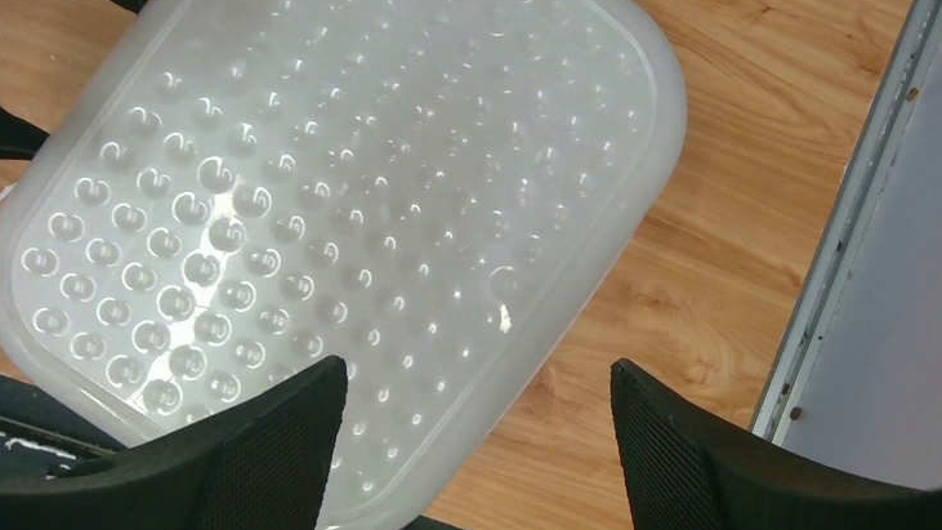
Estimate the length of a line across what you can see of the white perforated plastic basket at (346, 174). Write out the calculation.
Real size ≈ 22.2 cm
Edges: (123, 40), (550, 349)
Size in pixels = √((550 − 123)² + (349 − 40)²) = 527 px
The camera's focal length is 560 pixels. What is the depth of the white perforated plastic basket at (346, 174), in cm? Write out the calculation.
Depth = focal length × real size ÷ size in pixels = 560 × 22.2 ÷ 527 = 23.6 cm
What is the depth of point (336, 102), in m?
0.239
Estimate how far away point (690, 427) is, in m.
0.095
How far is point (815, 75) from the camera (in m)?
0.405
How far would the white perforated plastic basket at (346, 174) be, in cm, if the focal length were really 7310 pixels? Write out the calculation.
Depth = focal length × real size ÷ size in pixels = 7310 × 22.2 ÷ 527 = 307.9 cm
